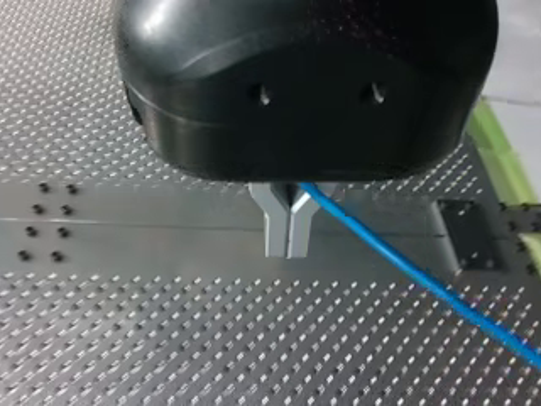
Query: Depth to the point at (149, 163), please. Answer in metres.
Result: 0.602 m
Query: Can you tell me which is farther away, the point at (469, 239) or the point at (514, 156)?
Result: the point at (514, 156)
Query: The point at (506, 163) is how far from the camera in metres?
Result: 0.680 m
Query: Give me the depth of the point at (61, 76). Answer in metres.
Result: 0.684 m
Query: please estimate depth for the point at (235, 313)
Answer in metres.
Result: 0.487 m
Query: what is distance of the point at (524, 379) to the camera
Answer in metres.
Result: 0.483 m
Query: If you stretched a string from the point at (514, 156) straight to the point at (61, 76), how long would it be in metres?
Result: 0.609 m
